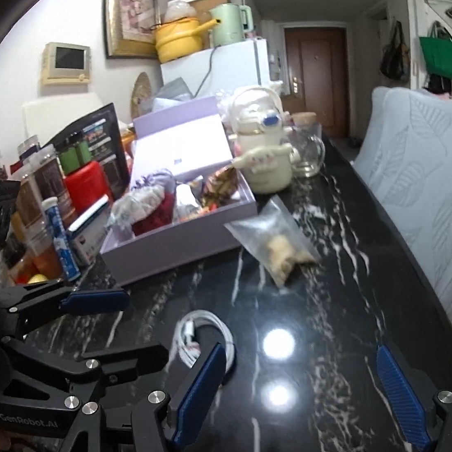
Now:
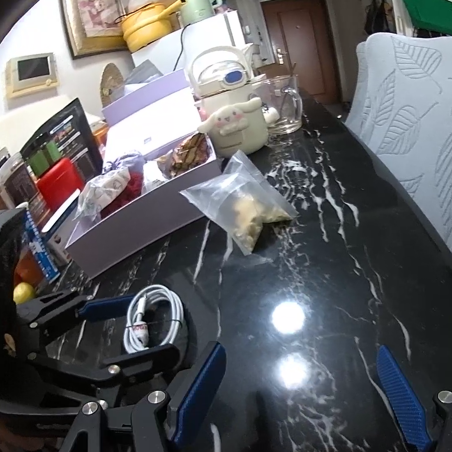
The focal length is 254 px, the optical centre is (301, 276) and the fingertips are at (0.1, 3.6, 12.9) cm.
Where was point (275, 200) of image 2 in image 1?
[303, 244]
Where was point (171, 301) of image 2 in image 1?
[220, 327]
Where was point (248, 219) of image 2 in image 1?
[281, 258]
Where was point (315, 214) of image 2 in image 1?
[334, 260]
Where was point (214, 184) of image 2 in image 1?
[255, 223]
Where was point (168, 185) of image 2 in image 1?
[211, 216]
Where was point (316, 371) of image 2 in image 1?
[336, 379]
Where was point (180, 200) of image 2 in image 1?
[219, 231]
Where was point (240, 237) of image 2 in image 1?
[274, 272]
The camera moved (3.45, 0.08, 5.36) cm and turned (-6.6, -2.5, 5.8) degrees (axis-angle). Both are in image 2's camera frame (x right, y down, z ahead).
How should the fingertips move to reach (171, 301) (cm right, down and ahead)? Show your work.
Match in image 1: (220, 327)
Lens distortion: too large to triangulate
Depth by eye ≈ 18.0 cm
Right of the camera ≈ -10.2 cm
Down from the camera ≈ 2.0 cm
From the fingertips = (right, down, depth) − fingertips = (-10.2, 2.0, 18.0) − (0.1, 3.6, 12.9) = (-10.3, -1.6, 5.1) cm
Would closing now pinch that exact spot? no
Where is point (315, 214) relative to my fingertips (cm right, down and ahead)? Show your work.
Match in image 1: (334, 260)
Lens distortion: small
Corrected for the turn = (334, 260) rotated by (6.6, 2.5, -5.8) degrees = (343, 226)
Disparity in x = 343 − 315 = 28 px
Pixels from centre = 343 − 301 = 42 px
Depth = (focal length × move right − pixels from centre × move ahead) ÷ disparity = (254 × 3.45 − 42 × 5.36) ÷ 28 = (876.3 − 225.12) ÷ 28 = 651.18 ÷ 28 = 23.3 cm
Right of the camera = (x − centre x) × depth ÷ focal length = (315 − 301) × 23.3 ÷ 254 = 1.3 cm
Down from the camera = (y − centre y) × depth ÷ focal length = (214 − 276) × 23.3 ÷ 254 = -5.7 cm
From the fingertips = (right, down, depth) − fingertips = (1.3, -5.7, 23.3) − (0.1, 3.6, 12.9) = (1.2, -9.3, 10.4) cm
Would closing now pinch that exact spot? no
